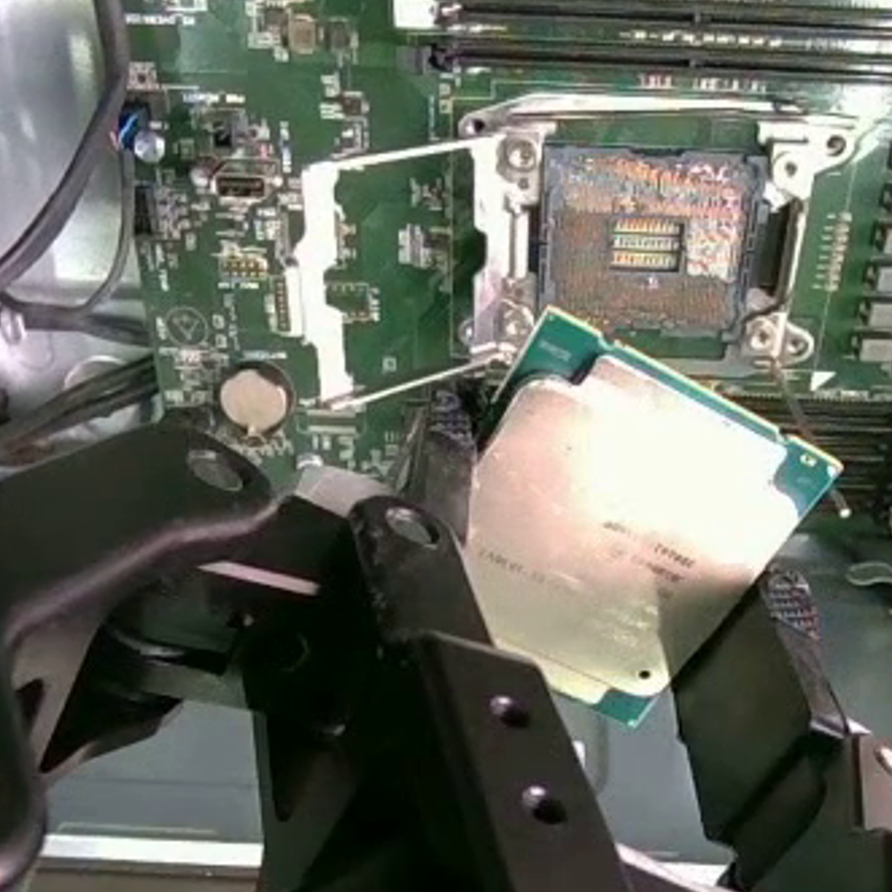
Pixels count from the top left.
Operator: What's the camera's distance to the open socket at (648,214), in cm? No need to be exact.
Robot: 29 cm
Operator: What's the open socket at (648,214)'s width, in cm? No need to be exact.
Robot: 6 cm
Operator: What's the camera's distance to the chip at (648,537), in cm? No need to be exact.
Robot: 14 cm
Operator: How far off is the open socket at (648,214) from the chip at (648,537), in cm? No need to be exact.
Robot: 17 cm
